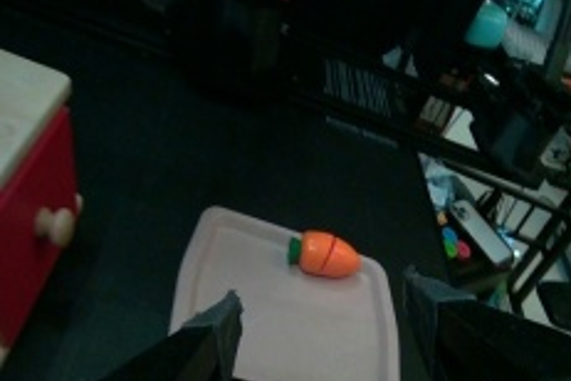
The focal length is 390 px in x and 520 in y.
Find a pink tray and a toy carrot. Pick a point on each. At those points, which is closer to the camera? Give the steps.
Pink tray: pixel (273, 345), depth ≈ 38.4 cm
Toy carrot: pixel (322, 251), depth ≈ 43.7 cm
Comparison: 38.4 < 43.7
Answer: pink tray
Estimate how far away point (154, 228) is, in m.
0.415
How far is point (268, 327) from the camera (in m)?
0.393
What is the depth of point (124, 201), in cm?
42.1
